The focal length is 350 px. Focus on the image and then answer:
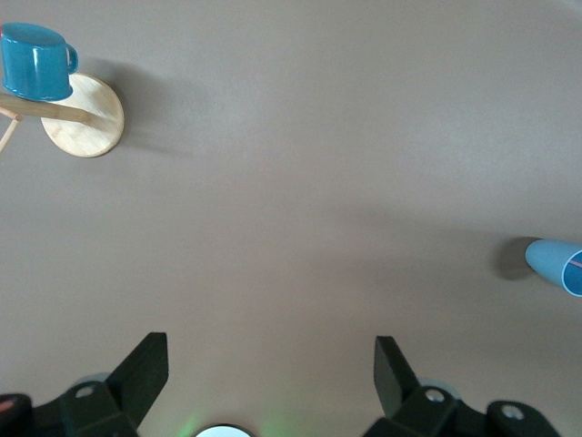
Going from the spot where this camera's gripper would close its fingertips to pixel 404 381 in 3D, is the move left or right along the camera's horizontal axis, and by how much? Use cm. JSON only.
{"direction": "right", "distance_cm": 4.7}

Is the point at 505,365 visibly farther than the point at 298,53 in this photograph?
Yes

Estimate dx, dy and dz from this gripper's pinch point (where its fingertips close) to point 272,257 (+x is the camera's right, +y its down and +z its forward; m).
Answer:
(-0.028, 0.000, 0.465)

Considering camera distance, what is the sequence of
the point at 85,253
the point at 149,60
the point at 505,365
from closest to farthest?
the point at 149,60, the point at 85,253, the point at 505,365

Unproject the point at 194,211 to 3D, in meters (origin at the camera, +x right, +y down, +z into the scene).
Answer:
(-0.173, -0.019, 0.612)

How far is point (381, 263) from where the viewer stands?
2.082 feet

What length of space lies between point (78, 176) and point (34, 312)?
0.898 ft

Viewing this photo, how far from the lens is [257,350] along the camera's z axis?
0.664 meters

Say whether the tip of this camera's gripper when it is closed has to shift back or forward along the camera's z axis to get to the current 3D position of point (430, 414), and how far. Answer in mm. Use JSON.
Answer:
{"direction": "back", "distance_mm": 66}

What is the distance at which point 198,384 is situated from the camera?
67.8 centimetres

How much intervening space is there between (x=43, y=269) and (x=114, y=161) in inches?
9.45

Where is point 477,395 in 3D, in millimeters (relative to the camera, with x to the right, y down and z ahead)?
(363, 342, 689)

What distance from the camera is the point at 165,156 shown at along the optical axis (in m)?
0.594

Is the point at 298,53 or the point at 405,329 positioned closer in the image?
the point at 298,53

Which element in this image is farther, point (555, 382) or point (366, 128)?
point (555, 382)

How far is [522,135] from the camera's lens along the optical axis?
59.3cm

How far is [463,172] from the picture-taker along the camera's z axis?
605 millimetres

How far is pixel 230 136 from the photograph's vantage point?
58.9 cm

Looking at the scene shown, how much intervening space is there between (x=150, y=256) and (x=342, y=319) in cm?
36.7

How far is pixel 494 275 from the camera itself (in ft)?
2.105

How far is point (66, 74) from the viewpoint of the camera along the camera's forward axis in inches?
18.07

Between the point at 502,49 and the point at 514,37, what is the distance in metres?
0.024

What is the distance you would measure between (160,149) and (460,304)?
0.604m

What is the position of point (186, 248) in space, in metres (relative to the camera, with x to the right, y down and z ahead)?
(-0.190, 0.047, 0.625)

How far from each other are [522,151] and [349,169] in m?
0.298

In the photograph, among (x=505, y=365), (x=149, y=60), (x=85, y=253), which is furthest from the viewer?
(x=505, y=365)

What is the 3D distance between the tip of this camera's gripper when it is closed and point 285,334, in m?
0.517
